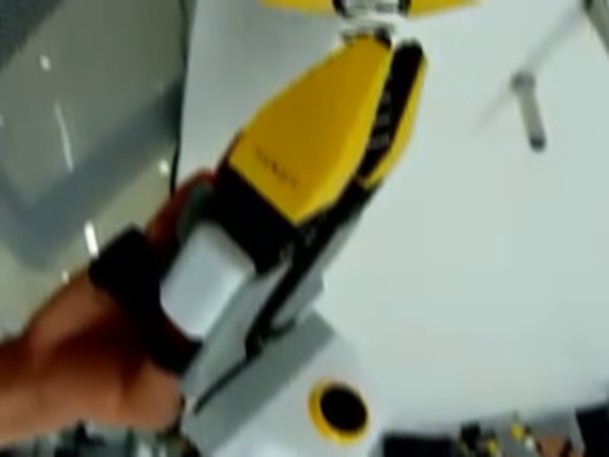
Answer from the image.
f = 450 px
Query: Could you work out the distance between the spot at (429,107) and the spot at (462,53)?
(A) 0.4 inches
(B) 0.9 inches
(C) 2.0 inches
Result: C
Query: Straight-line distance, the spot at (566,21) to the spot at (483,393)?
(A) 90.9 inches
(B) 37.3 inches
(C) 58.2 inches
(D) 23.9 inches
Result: B
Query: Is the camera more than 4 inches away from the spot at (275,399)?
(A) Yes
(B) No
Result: A
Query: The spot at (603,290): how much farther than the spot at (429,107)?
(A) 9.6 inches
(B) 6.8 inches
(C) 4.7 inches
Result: B
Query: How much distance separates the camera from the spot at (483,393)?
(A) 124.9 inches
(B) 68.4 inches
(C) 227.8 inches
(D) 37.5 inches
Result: D
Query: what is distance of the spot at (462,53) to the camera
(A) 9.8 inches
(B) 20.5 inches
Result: A
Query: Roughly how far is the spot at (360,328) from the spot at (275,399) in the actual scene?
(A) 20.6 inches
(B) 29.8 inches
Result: A
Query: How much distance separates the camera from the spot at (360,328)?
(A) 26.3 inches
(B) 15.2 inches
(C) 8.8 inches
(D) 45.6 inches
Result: A
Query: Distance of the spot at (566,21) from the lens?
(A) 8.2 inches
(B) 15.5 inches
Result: A
